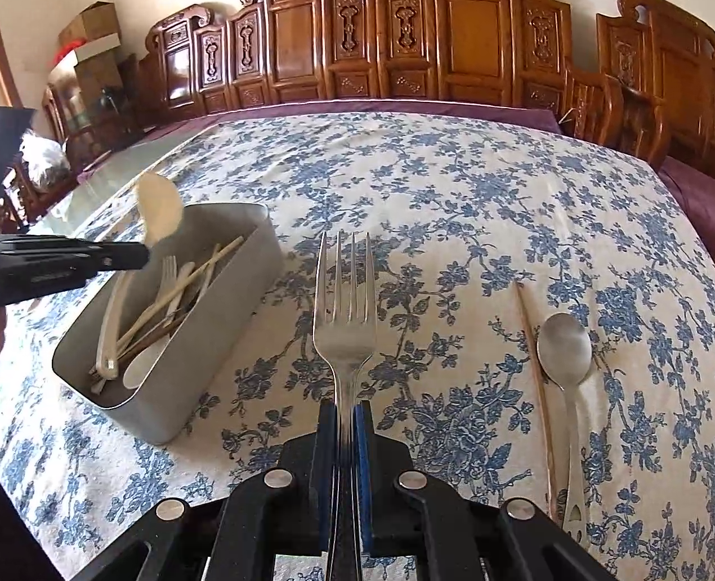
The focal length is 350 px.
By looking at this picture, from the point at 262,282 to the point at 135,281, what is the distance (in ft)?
0.414

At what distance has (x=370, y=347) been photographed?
5.60 inches

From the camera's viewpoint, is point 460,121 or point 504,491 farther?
point 460,121

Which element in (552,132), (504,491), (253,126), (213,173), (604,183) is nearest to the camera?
(504,491)

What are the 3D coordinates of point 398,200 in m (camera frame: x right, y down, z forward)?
(0.044, -0.098, 0.366)

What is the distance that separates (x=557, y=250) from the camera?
0.952 ft

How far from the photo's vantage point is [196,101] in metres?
1.445

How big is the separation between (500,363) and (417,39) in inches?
49.37

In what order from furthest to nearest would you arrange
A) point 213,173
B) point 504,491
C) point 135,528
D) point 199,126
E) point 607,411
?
point 199,126 > point 213,173 > point 607,411 > point 504,491 > point 135,528

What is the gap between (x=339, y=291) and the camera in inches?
6.20

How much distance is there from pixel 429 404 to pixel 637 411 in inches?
6.02

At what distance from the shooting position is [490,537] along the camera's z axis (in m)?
0.059

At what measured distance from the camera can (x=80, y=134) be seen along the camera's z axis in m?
1.250

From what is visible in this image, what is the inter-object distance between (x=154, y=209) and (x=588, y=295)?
0.353 metres

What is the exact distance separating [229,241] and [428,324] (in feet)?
0.706

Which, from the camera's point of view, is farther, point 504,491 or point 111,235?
point 111,235

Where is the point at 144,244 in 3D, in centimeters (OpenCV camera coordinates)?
(-15.3, -3.7, 21.7)

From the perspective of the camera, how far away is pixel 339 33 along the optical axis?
1.082 m

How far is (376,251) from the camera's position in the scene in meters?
0.308

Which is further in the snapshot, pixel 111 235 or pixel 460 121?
pixel 460 121

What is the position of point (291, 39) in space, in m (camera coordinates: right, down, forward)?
(-0.257, -1.056, 1.151)

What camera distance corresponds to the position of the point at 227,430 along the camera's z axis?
0.648 ft

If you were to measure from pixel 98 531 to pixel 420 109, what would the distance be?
1191 millimetres
